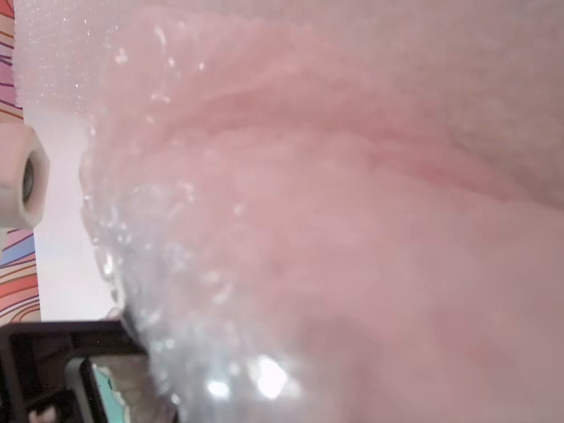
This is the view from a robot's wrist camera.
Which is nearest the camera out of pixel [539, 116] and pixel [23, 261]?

Pixel [539, 116]

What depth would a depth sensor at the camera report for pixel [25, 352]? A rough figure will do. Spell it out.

Nine centimetres

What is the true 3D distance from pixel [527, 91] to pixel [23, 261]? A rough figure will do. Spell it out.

Sixty-three centimetres

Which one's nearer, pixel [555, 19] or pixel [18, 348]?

Pixel [18, 348]

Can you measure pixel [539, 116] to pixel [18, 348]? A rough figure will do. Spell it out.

Fifteen centimetres

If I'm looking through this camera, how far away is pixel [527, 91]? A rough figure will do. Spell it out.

Eleven centimetres

